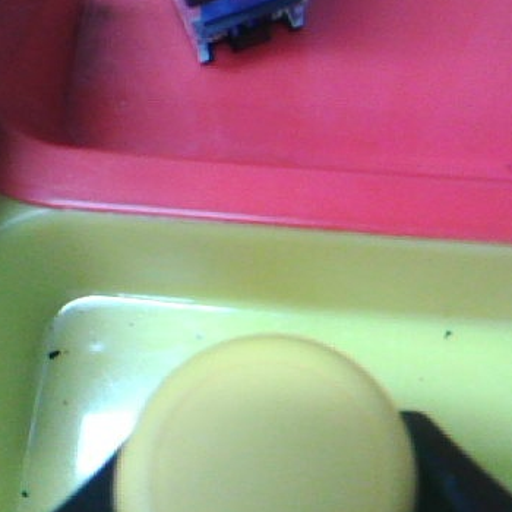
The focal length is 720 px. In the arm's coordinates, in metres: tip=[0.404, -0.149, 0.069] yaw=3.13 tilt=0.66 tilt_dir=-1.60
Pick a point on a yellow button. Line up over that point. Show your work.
Yellow button: at (265, 487)
Where the gripper would land: (290, 475)
Gap right in the picture: about -0.004 m
Gap up in the picture: about -0.002 m
Picture right, in the arm's axes = (cos(yaw), sin(yaw)) = (cos(3.13), sin(3.13)) = (-1.000, 0.012)
Picture up, in the arm's axes = (-sin(yaw), cos(yaw)) = (-0.012, -1.000)
Move = gap right * picture right + gap up * picture up = -0.004 * (-1.000, 0.012) + (-0.002) * (-0.012, -1.000) = (0.004, 0.002) m
Goal = tip + move = (0.404, -0.149) + (0.004, 0.002) = (0.408, -0.147) m
Distance to move = sqrt(0.004^2 + 0.002^2) = 0.004 m
Lined up before moving (within 0.02 m)? 0.004 < 0.02, so yes
